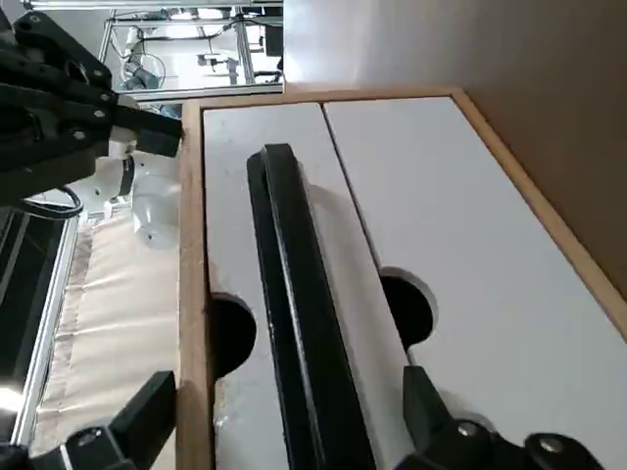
end effector move to the drawer @ [230, 215] (L/R, U/D, F/B): left by 0.037 meters / up by 0.060 meters / forward by 0.055 meters
TCP correction for the black handle @ [300, 323]: right by 0.004 meters / up by 0.027 meters
